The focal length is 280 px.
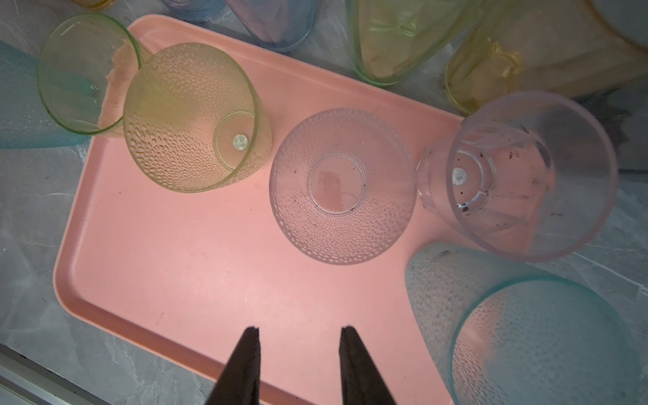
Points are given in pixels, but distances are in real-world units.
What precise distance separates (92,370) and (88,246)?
11.5 centimetres

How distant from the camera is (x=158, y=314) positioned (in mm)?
256

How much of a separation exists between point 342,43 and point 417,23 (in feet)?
0.42

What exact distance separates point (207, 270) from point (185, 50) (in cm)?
17.8

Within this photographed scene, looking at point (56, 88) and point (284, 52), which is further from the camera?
point (284, 52)

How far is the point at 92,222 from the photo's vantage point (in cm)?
25.1

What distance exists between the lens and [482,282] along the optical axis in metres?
0.14

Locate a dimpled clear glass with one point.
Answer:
[341,187]

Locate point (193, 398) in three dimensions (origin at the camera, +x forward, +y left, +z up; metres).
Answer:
(0.264, 0.125, -0.172)

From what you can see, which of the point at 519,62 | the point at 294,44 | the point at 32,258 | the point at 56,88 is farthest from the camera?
the point at 32,258

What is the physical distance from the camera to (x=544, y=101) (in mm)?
151

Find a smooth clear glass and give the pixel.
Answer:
[530,174]

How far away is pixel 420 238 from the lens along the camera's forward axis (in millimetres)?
246

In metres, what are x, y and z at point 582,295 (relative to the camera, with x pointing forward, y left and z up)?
(0.131, -0.112, -0.037)

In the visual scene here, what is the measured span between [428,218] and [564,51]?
5.79 inches

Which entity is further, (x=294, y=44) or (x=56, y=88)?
(x=294, y=44)

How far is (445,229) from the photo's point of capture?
0.24 m

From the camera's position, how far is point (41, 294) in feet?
0.85

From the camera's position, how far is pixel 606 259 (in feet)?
0.82
